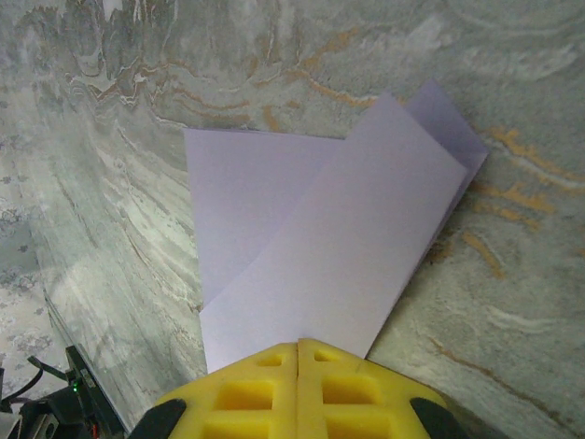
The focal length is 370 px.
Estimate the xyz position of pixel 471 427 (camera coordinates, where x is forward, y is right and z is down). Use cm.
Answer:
(6.3, 3.2, 3.7)

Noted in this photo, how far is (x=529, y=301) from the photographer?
0.171 ft

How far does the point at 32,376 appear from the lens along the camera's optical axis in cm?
63.1

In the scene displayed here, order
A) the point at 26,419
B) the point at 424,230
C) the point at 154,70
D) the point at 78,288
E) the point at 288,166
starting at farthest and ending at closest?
the point at 78,288
the point at 26,419
the point at 154,70
the point at 288,166
the point at 424,230

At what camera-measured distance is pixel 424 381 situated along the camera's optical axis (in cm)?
6.9

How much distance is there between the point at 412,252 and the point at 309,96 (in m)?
0.04

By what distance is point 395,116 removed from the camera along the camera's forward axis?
61mm

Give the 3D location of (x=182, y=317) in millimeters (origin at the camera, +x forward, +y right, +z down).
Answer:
(157, -48, 42)

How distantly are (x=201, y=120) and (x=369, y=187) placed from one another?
0.06m

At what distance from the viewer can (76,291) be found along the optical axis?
0.36 meters

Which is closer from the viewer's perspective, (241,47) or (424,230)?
(424,230)

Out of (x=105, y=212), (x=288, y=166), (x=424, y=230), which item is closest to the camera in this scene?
(x=424, y=230)

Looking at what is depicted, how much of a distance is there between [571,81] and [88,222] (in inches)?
11.00

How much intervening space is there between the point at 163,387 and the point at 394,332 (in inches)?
6.86

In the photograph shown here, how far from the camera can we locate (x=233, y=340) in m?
0.12

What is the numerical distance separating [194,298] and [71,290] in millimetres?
317

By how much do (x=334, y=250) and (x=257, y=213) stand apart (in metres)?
0.03

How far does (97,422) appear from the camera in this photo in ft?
1.27

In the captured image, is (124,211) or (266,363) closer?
(266,363)

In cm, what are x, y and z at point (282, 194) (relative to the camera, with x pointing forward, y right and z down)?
(8.9, -0.3, -0.6)

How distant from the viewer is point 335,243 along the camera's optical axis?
0.08 meters

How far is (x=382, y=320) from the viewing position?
72 millimetres

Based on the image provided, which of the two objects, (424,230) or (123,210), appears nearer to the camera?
(424,230)
